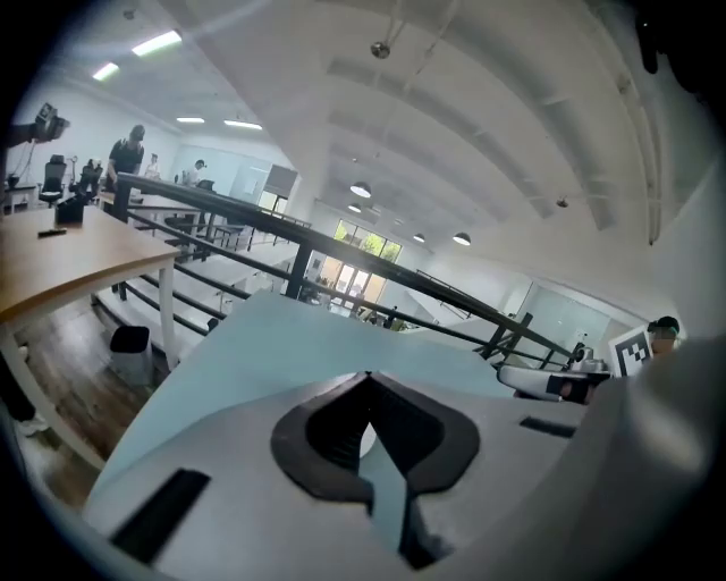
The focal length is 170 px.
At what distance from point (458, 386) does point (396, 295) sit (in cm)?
650.5

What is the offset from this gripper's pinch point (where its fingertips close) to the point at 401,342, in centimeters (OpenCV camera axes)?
(14.2, 16.2, 56.1)

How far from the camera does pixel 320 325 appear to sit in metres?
0.547

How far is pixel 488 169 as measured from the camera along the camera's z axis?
107.54 inches

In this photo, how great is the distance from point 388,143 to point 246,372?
4708 millimetres

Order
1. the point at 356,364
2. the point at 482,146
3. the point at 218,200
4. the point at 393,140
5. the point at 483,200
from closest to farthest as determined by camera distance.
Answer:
1. the point at 356,364
2. the point at 218,200
3. the point at 482,146
4. the point at 393,140
5. the point at 483,200

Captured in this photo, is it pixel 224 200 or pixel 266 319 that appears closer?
pixel 266 319

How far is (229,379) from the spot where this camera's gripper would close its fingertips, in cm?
29.8

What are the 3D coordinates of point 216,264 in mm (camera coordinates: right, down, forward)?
(-2148, -349, 2040)

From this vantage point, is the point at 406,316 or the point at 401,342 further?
the point at 406,316

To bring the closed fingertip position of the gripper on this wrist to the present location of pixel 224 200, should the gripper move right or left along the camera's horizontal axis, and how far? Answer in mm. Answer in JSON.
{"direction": "left", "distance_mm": 638}

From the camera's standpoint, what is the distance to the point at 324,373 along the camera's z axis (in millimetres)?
362

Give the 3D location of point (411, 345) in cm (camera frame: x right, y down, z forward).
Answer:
(19.4, 23.3, 67.5)

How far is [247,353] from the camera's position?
312 millimetres

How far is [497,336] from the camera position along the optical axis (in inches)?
41.38

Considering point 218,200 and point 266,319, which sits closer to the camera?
point 266,319

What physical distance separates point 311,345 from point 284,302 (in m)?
0.223

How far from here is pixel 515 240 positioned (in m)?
3.736

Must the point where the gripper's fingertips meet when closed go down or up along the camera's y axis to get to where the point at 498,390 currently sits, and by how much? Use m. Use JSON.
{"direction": "down", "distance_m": 0.379}

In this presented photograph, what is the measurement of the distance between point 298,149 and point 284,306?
399.0 centimetres

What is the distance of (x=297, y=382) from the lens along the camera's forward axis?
0.308m

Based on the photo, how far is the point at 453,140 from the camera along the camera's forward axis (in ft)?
8.158

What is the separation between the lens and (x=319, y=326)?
1.764 feet

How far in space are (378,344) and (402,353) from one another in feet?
0.313

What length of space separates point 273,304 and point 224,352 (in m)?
0.261

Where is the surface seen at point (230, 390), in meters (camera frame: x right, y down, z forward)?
(-0.224, 0.172, 0.222)

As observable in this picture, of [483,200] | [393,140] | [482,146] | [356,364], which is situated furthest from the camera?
[483,200]
